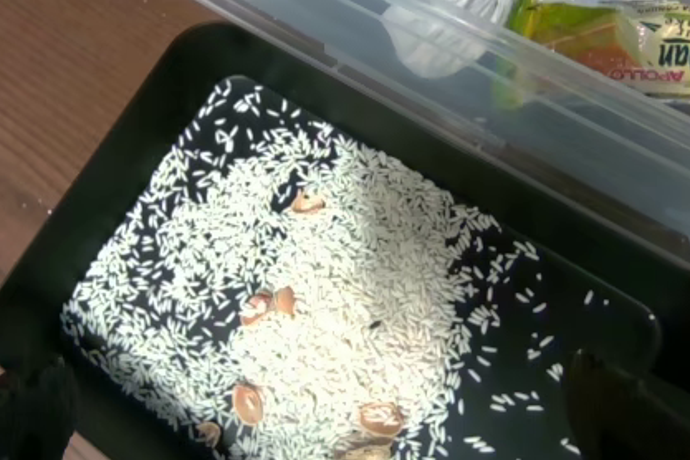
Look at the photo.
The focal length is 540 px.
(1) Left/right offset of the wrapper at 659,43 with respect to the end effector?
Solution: Best guess: 161 millimetres to the right.
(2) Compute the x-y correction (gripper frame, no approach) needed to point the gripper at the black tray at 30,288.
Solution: Move 134 millimetres to the left and 81 millimetres down.
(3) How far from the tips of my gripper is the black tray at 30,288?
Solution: It's 207 millimetres.
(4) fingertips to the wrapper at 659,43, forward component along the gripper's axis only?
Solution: Roughly 184 millimetres ahead of the tips.
